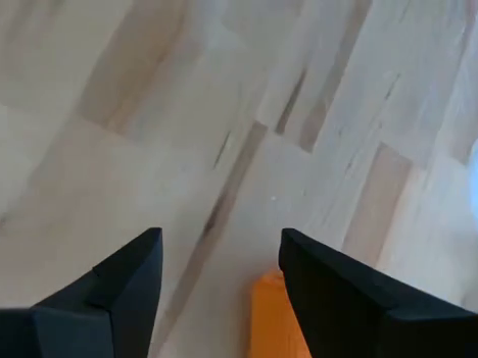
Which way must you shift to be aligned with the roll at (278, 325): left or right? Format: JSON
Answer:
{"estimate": "right"}
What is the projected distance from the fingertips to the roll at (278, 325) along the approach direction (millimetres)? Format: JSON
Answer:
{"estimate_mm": 26}
